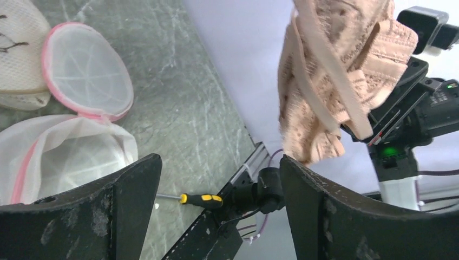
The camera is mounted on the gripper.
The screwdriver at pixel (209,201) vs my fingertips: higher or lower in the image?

Lower.

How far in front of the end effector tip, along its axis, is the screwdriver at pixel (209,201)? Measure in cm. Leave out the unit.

10.6

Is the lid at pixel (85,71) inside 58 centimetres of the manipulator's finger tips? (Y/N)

Y.

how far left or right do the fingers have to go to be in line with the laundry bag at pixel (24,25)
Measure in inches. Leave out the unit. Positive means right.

-10.4

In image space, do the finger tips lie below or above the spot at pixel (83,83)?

Below.

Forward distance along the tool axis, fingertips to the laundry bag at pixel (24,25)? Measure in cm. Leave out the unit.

21.6

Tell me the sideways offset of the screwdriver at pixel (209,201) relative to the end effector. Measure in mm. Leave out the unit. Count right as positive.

-34

